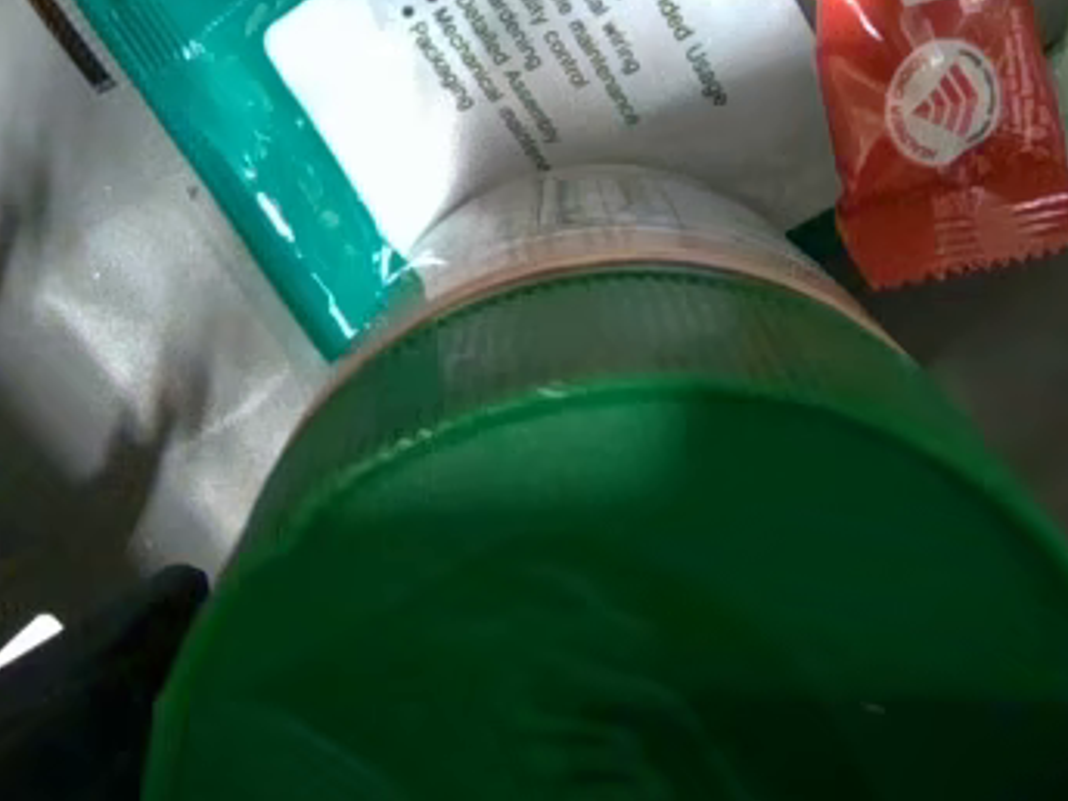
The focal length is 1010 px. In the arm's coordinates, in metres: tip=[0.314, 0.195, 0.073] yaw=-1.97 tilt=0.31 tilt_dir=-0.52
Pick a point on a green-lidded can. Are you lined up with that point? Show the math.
Green-lidded can: at (653, 579)
Where the gripper would land: (583, 623)
Error right in the picture ~ 0.003 m
Error up in the picture ~ 0.019 m
Picture right, in the arm's axes = (cos(yaw), sin(yaw)) = (cos(-1.97), sin(-1.97)) = (-0.389, -0.921)
Picture up, in the arm's axes = (-sin(yaw), cos(yaw)) = (0.921, -0.389)
Move = error right * picture right + error up * picture up = 0.003 * (-0.389, -0.921) + 0.019 * (0.921, -0.389) = (0.016, -0.010) m
New position = tip + move = (0.314, 0.195) + (0.016, -0.010) = (0.330, 0.185) m
Distance to move = sqrt(0.016**2 + (-0.010)**2) = 0.019 m
Lined up (within 0.02 m)? 0.019 < 0.02, so yes
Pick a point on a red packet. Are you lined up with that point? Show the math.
Red packet: at (929, 45)
Where the gripper would land: (583, 623)
Error right in the picture ~ 0.041 m
Error up in the picture ~ 0.056 m
Picture right, in the arm's axes = (cos(yaw), sin(yaw)) = (cos(-1.97), sin(-1.97)) = (-0.389, -0.921)
Picture up, in the arm's axes = (-sin(yaw), cos(yaw)) = (0.921, -0.389)
Move = error right * picture right + error up * picture up = 0.041 * (-0.389, -0.921) + 0.056 * (0.921, -0.389) = (0.036, -0.060) m
New position = tip + move = (0.314, 0.195) + (0.036, -0.060) = (0.350, 0.135) m
Distance to move = sqrt(0.036**2 + (-0.060)**2) = 0.070 m
Lined up (within 0.02 m)? 0.070 >= 0.02, so no
